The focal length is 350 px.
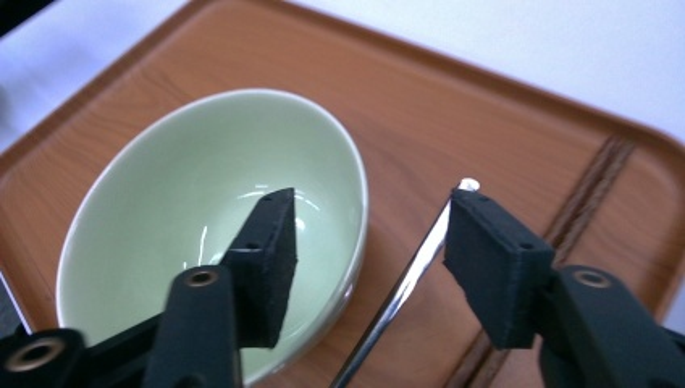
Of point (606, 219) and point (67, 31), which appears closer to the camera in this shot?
point (606, 219)

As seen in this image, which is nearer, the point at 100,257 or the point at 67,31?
the point at 100,257

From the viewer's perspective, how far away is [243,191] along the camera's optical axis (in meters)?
0.186

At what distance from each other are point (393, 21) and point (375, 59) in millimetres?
43

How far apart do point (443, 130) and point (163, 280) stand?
16.5 cm

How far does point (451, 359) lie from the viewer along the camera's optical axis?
14.5cm

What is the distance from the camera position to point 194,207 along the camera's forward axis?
17.9cm

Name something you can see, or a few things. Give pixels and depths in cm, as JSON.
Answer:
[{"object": "pale green bowl", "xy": [210, 235], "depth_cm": 18.5}]

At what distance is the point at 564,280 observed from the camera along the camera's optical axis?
6.6 centimetres

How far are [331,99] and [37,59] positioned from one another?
32.6 centimetres

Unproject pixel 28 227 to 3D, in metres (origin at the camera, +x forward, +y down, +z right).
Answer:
(0.236, 0.023, -0.213)

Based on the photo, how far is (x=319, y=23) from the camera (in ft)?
0.862

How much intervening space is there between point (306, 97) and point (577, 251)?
175 mm

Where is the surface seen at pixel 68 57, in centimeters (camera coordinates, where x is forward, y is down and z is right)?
(33.5, -13.1, -26.3)

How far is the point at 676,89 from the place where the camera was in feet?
0.596

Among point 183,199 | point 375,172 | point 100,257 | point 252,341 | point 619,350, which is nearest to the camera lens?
point 619,350

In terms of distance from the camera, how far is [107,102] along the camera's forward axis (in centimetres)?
28.3

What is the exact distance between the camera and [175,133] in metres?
0.158
